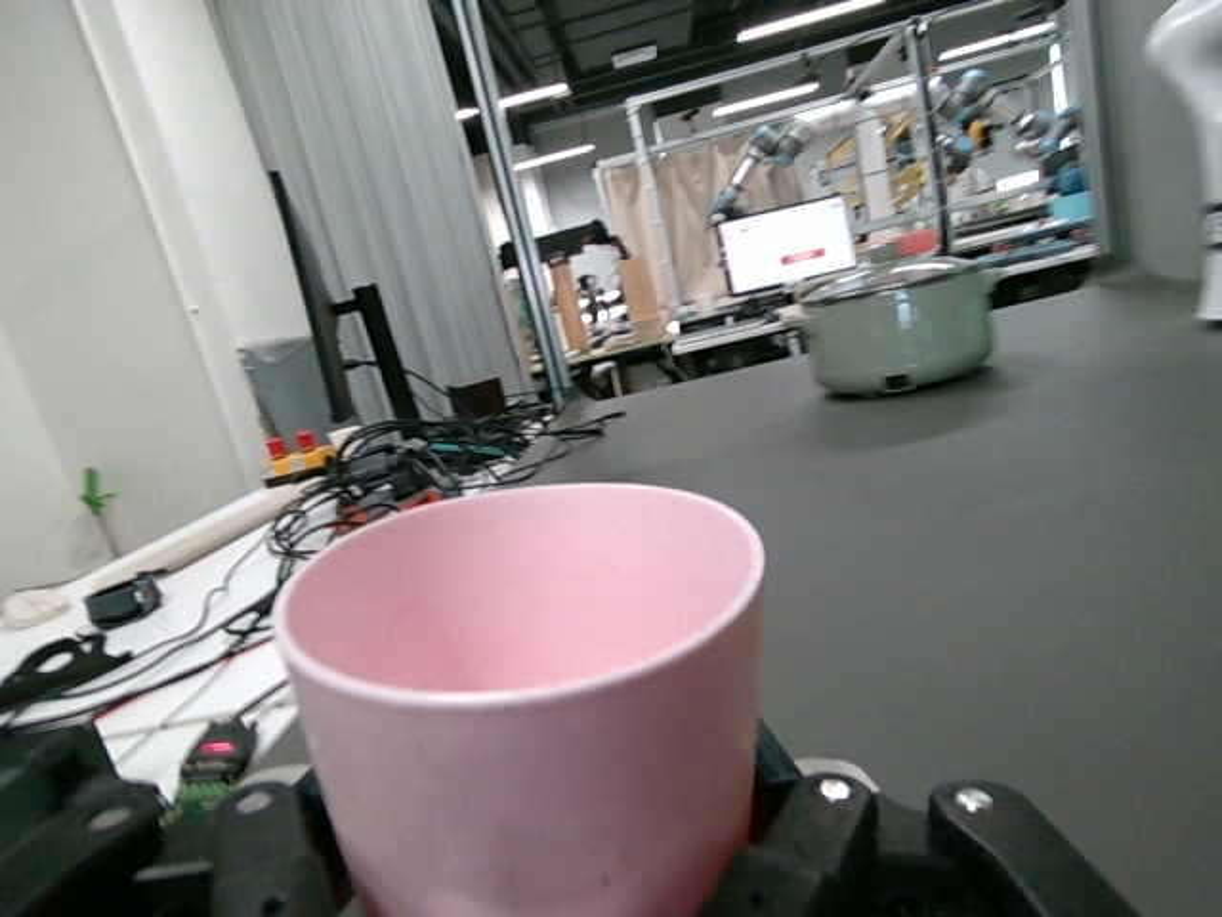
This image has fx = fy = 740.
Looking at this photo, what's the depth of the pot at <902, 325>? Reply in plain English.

The distance between the lens and the pot at <902, 325> is 0.930 metres.

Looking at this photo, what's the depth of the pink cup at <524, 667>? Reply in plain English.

The distance between the lens and the pink cup at <524, 667> is 0.140 metres.

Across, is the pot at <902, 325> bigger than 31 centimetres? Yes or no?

No.

